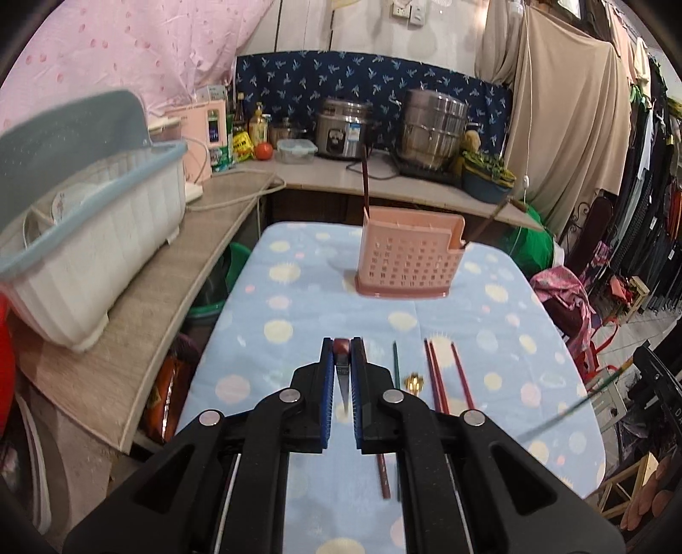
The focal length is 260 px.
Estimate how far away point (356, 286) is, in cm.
48.8
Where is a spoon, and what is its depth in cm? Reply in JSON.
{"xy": [411, 380], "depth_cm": 33.4}
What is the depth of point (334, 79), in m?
1.01
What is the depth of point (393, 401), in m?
0.07
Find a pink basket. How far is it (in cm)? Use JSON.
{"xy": [407, 266], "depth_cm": 43.5}
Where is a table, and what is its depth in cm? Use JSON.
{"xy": [299, 298], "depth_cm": 45.0}
